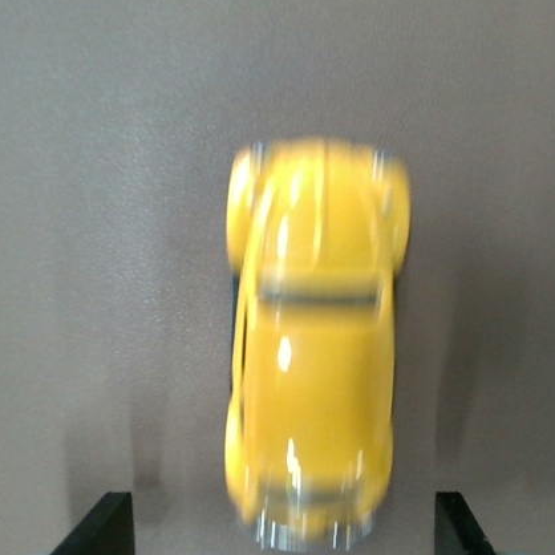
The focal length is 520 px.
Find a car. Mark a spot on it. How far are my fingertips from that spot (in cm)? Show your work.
Where the fingertips would meet: pixel (285, 501), depth ~ 16.4 cm
Car: pixel (315, 340), depth ~ 11.8 cm
Forward = object depth - fingertip depth = 11.8 - 16.4 = -4.6 cm
Right of the fingertips ~ 1.0 cm
Down from the fingertips ~ -5.5 cm
Straight-line distance = sqrt(forward**2 + right**2 + down**2) = sqrt((-4.6)**2 + 1.0**2 + (-5.5)**2) = 7.2 cm
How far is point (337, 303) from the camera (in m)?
0.119
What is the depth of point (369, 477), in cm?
12.5
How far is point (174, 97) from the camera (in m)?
0.145
